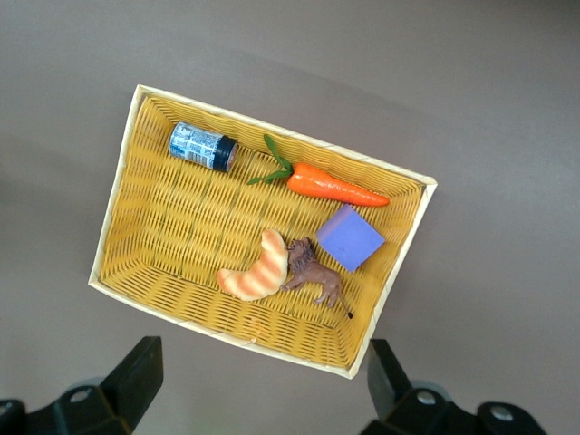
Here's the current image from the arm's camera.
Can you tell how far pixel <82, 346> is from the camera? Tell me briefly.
The camera is 560 mm from pixel <82, 346>.
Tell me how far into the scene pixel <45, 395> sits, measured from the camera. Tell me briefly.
Approximately 577 mm.
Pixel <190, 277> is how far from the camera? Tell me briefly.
Around 531 mm.
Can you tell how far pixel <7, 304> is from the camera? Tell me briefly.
About 553 mm from the camera.
